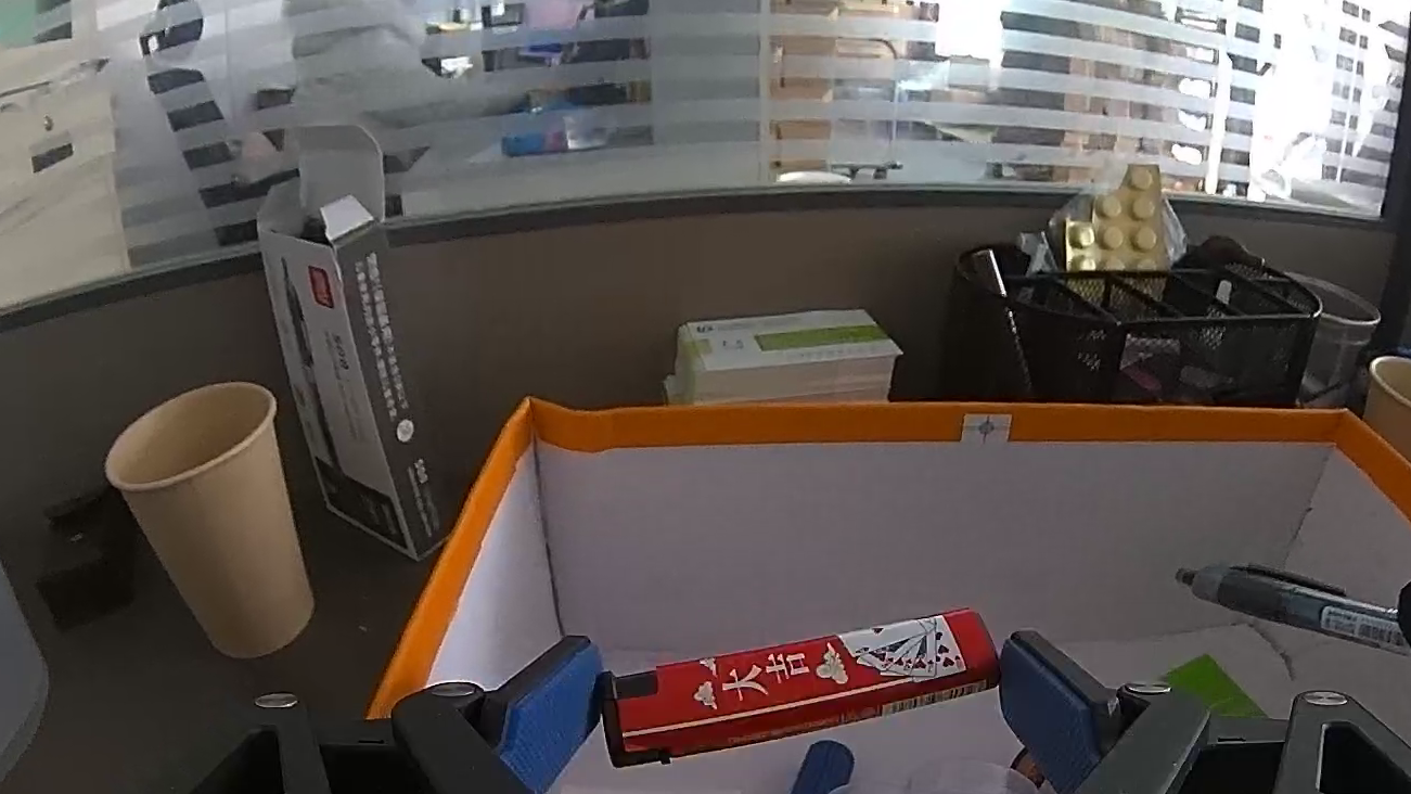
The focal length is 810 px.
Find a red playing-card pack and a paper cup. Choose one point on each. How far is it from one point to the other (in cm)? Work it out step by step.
Red playing-card pack: pixel (734, 699), depth ≈ 13.9 cm
Paper cup: pixel (197, 473), depth ≈ 21.7 cm
Difference in the image plane ≈ 19.6 cm
Depth difference = 21.7 − 13.9 = 7.8 cm
Straight-line distance = √(difference in the image plane² + depth difference²) = √(19.6² + 7.8²) = 21.1 cm
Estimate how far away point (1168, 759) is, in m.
0.08
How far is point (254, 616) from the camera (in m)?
0.26
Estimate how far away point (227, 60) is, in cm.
25.6
